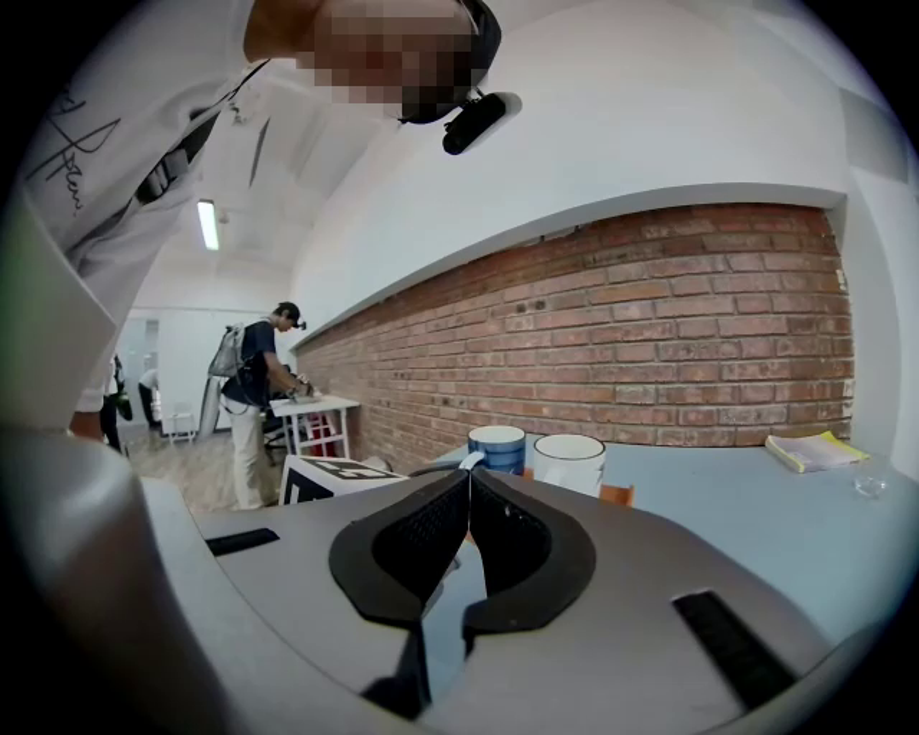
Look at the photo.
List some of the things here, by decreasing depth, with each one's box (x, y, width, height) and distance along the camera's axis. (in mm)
- white table: [271, 395, 89, 64], 1184 mm
- blue mug: [468, 426, 58, 51], 249 mm
- orange wooden object: [523, 468, 112, 39], 240 mm
- white mug: [534, 435, 72, 62], 183 mm

